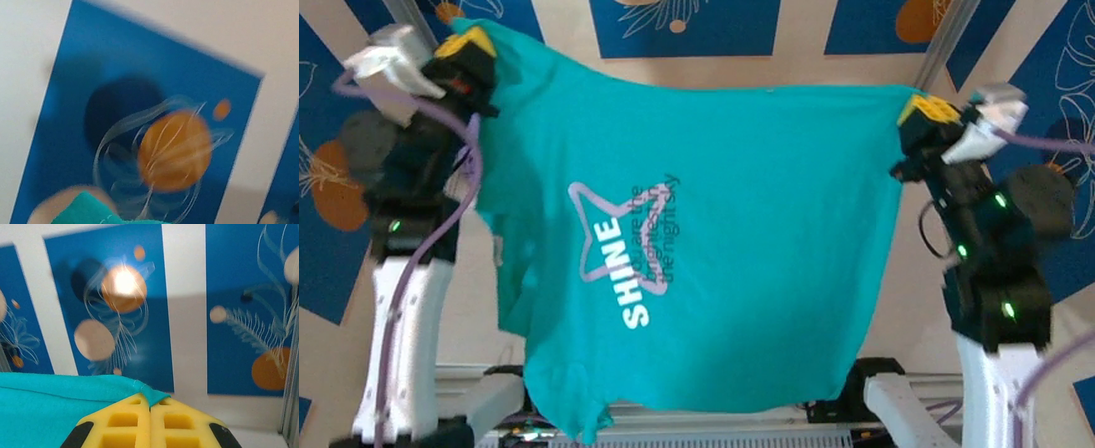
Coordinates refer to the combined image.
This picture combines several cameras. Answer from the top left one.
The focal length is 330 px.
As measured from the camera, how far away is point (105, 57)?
0.536m

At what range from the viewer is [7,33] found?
0.466 m

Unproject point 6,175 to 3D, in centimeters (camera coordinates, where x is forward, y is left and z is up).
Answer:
(48.9, 22.5, -10.0)

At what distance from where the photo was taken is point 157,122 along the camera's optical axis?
0.594 metres

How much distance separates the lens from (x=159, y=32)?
57.3 centimetres

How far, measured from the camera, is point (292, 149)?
2.499ft

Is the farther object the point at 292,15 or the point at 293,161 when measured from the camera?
the point at 293,161

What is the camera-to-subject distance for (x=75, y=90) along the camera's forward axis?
20.51 inches

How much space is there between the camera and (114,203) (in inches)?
22.72

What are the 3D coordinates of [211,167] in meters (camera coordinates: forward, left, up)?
(0.664, -0.126, -0.114)

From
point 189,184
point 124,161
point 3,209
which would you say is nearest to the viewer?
point 3,209

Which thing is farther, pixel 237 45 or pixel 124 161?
pixel 237 45

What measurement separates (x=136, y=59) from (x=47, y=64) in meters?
0.149

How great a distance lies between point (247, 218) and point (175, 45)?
425mm

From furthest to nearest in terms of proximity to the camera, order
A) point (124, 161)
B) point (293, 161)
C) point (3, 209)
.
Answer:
point (293, 161) → point (124, 161) → point (3, 209)

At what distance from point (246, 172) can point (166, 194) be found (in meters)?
0.198

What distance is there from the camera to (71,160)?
0.532 meters

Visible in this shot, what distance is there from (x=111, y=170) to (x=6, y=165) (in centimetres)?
17.7

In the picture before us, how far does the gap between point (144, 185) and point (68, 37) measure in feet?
0.965

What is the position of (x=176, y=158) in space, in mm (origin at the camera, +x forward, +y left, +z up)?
(624, -52, -90)

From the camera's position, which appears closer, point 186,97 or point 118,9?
point 118,9

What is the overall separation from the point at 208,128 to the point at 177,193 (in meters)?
0.143

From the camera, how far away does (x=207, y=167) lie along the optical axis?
0.660 meters
